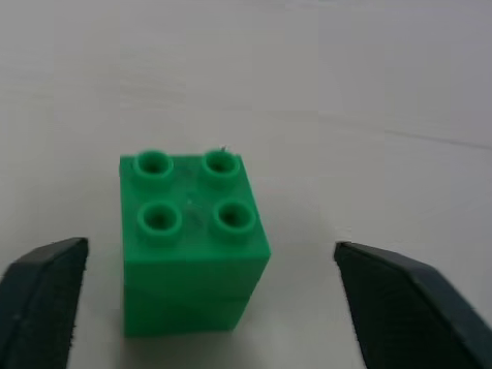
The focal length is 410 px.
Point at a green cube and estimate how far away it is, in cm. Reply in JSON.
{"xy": [189, 237], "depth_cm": 9.3}
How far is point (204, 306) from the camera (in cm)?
10.7
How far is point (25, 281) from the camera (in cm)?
6.9
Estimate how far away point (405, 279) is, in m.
0.073
